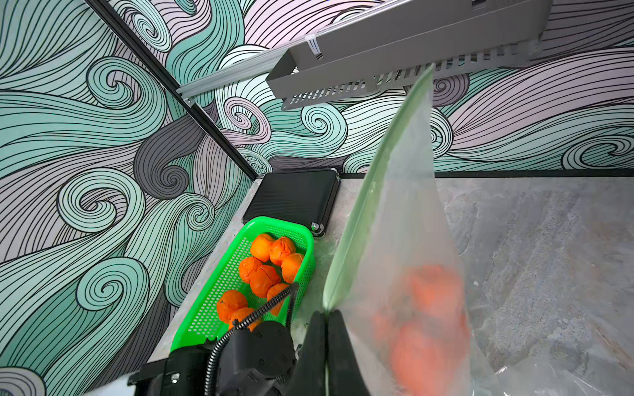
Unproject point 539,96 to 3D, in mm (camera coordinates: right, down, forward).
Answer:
(403, -173, 411)

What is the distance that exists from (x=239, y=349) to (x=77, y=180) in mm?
608

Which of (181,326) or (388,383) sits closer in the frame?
(388,383)

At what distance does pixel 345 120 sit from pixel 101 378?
903 mm

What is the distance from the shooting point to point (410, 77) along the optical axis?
345 millimetres

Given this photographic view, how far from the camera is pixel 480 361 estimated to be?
14.45 inches

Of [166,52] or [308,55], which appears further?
[166,52]

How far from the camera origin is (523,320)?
1.234 feet

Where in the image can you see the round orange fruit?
(432, 291)

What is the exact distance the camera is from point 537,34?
27.1cm

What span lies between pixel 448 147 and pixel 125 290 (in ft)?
3.05

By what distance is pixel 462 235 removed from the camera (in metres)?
0.49

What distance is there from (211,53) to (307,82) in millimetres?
355

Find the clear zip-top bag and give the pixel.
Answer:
[405,213]

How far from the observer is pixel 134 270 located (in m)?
0.63

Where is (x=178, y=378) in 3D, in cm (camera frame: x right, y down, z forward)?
(-16.3, 19.2, 25.1)

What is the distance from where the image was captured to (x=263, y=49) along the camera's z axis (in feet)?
1.67

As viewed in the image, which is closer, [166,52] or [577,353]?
[577,353]

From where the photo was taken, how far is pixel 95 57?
0.55 m
